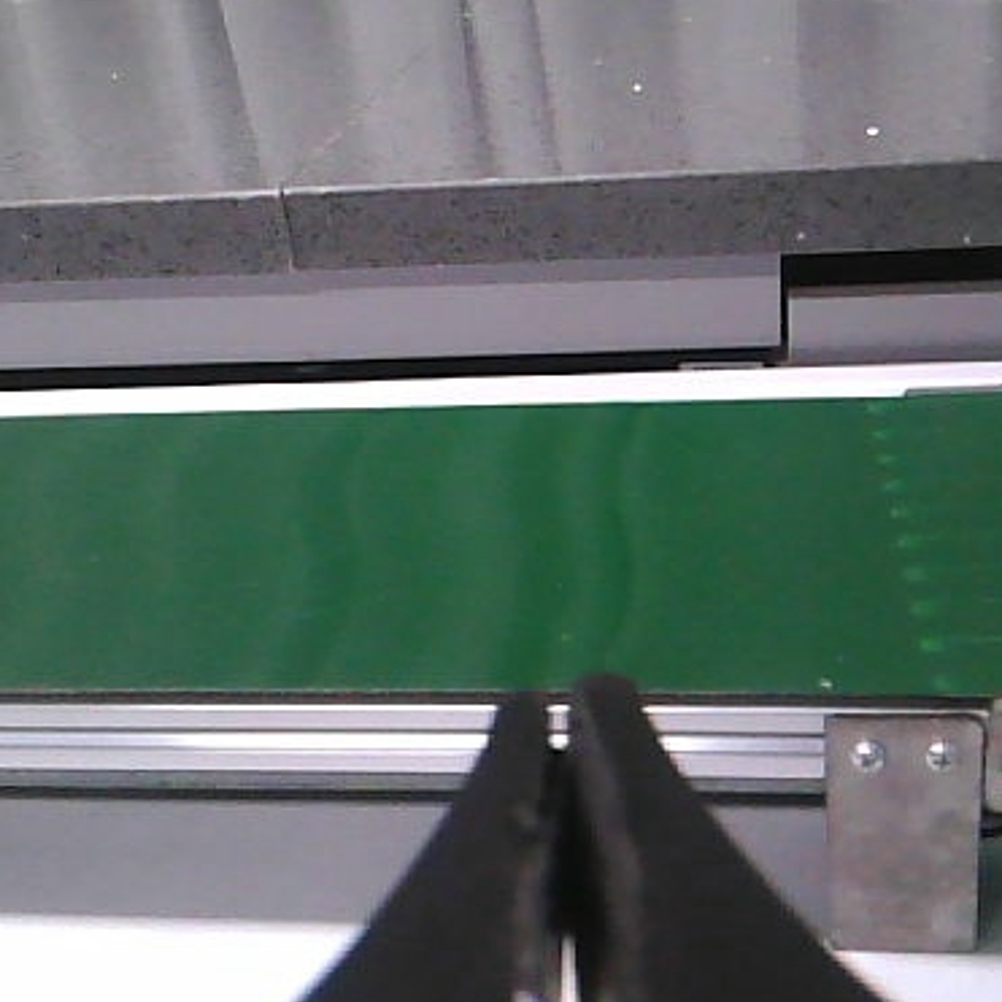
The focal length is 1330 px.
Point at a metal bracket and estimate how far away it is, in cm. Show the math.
Location: (900, 771)
Endpoints: (827, 831), (979, 831)
Span in pixels = 979 − 827 = 152 px
Physical span ≈ 3.3 cm
Distance = focal length × physical span / span in pixels = 1330 × 3.3 / 152 = 28.9 cm
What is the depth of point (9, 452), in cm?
43.5
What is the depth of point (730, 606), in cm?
32.7
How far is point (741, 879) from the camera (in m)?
0.08
